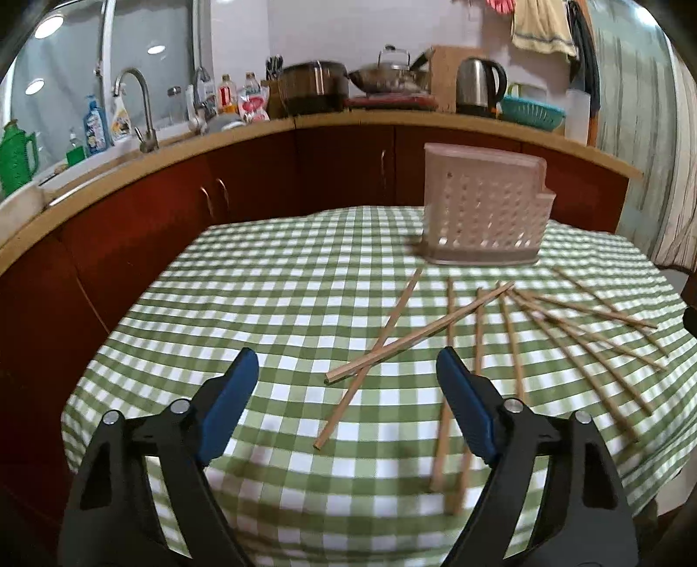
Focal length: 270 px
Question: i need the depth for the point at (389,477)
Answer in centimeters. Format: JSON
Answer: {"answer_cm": 13.9}

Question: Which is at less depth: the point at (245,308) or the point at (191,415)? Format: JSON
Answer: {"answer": "point at (191,415)"}

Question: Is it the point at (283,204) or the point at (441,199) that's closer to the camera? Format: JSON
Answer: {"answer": "point at (441,199)"}

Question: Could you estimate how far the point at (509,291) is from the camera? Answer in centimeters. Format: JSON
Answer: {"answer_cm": 28.0}

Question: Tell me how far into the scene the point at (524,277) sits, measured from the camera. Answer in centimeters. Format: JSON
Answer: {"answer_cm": 30.2}

